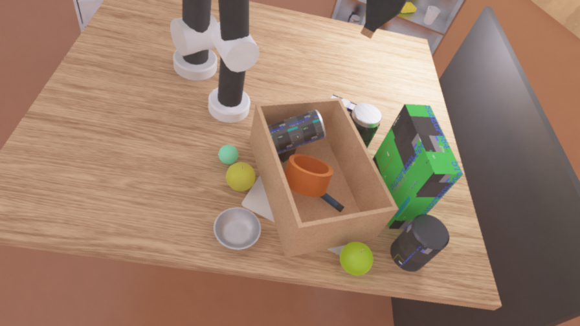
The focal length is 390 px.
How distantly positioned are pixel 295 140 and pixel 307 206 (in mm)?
142

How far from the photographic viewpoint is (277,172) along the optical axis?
2.427 feet

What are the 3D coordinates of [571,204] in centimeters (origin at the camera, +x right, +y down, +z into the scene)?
(58.6, 8.7, 81.4)

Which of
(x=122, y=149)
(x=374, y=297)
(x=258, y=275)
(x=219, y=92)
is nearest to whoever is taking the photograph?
(x=258, y=275)

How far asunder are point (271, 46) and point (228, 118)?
13.82 inches

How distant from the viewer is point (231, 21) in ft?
2.44

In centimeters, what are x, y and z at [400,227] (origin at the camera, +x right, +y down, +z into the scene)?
(23.8, 13.9, 84.2)

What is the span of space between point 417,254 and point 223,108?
0.53 meters

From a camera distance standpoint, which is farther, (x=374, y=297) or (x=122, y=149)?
(x=374, y=297)

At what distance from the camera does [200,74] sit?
990 mm

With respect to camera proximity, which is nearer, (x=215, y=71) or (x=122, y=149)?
(x=122, y=149)

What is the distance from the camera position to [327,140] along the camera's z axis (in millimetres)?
965

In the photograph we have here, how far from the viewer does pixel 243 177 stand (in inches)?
30.99

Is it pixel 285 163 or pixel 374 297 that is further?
pixel 374 297

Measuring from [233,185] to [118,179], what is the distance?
23.1 cm

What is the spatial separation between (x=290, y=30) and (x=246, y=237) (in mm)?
737

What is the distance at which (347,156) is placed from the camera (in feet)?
2.87

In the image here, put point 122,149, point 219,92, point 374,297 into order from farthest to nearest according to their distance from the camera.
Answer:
point 374,297
point 219,92
point 122,149

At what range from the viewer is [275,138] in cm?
81.2

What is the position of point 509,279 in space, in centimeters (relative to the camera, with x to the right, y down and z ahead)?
(53.6, 28.5, 95.3)

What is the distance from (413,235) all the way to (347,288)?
0.540 feet

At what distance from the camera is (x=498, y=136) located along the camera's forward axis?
1090 millimetres

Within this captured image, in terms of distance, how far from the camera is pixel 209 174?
837 mm
